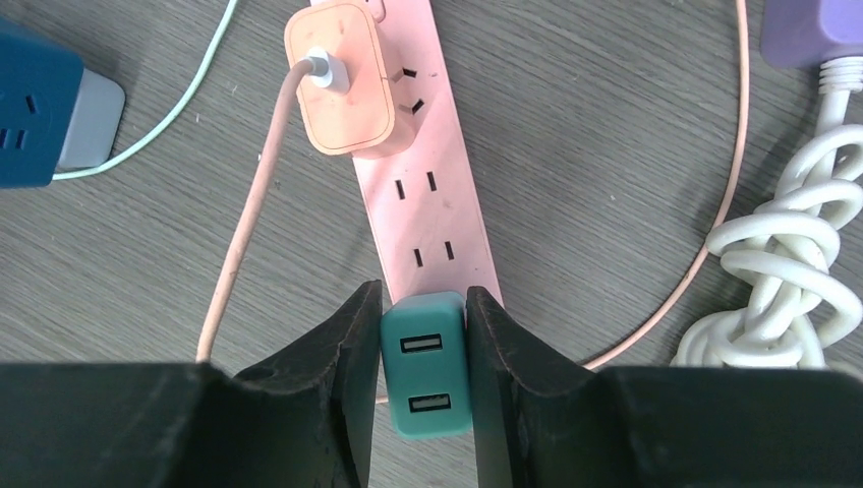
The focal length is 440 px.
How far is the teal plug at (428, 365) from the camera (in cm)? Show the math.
Actual span ~ 2.4 cm
Endpoints: (384, 369), (466, 363)
Apparent span = sqrt((466 - 384)**2 + (369 - 363)**2) = 82 px
Distance from the camera = focal length * actual span / apparent span = 440 * 2.4 / 82 = 12.9 cm
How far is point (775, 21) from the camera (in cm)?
16.5
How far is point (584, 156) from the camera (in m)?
0.187
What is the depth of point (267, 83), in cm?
19.4
